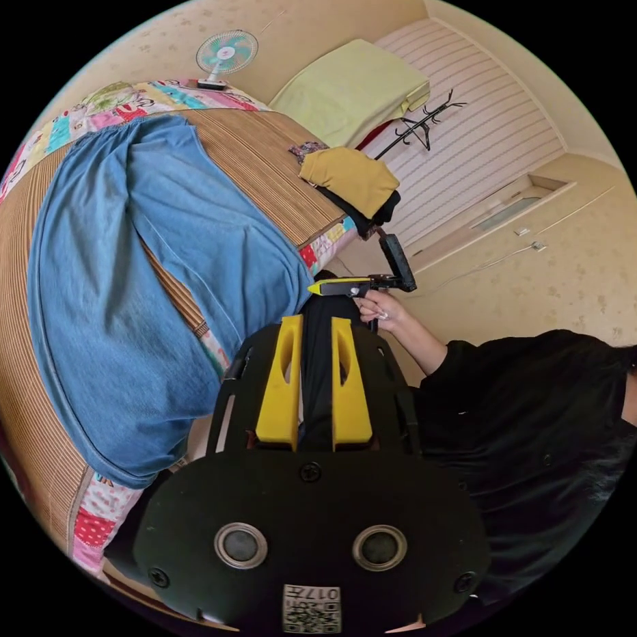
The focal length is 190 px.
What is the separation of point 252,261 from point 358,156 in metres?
0.65

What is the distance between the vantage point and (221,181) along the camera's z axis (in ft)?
1.17

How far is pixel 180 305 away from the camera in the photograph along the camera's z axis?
9.78 inches

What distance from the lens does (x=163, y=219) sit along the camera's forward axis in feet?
0.85

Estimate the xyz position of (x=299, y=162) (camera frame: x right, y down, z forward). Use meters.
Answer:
(-0.082, -0.649, 0.649)

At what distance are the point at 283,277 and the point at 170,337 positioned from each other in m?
0.23

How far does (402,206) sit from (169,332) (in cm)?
257.7

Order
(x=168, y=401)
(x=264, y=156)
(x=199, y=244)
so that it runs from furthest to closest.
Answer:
(x=264, y=156) → (x=199, y=244) → (x=168, y=401)

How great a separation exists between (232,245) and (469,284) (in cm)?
130.5

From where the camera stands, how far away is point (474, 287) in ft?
3.06

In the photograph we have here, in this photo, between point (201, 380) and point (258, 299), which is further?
point (258, 299)

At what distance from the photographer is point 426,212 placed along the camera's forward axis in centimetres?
192.5

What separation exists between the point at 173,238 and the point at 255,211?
0.19m

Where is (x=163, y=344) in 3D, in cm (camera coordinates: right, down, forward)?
(-20.4, 3.3, 20.3)

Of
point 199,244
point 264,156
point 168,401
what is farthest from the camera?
point 264,156

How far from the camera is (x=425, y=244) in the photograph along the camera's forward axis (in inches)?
83.96

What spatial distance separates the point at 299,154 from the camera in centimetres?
64.8

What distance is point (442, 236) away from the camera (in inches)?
76.49

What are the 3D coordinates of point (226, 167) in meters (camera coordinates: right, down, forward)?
(-0.256, -0.421, 0.406)

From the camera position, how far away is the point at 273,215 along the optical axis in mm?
442

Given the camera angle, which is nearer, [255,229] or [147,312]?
[147,312]

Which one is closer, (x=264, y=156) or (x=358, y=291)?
(x=358, y=291)

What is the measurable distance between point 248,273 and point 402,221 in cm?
246.1
